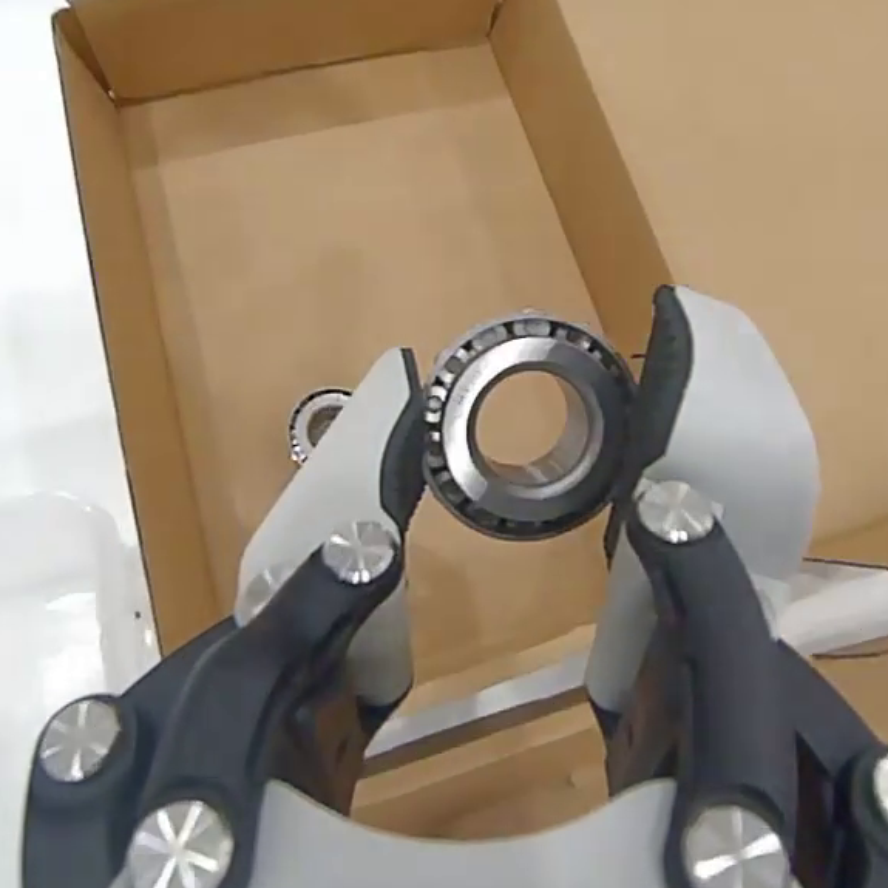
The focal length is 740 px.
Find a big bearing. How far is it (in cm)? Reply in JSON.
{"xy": [530, 508], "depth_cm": 11.9}
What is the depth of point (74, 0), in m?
0.307
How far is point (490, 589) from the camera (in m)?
0.306
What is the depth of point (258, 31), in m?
0.352
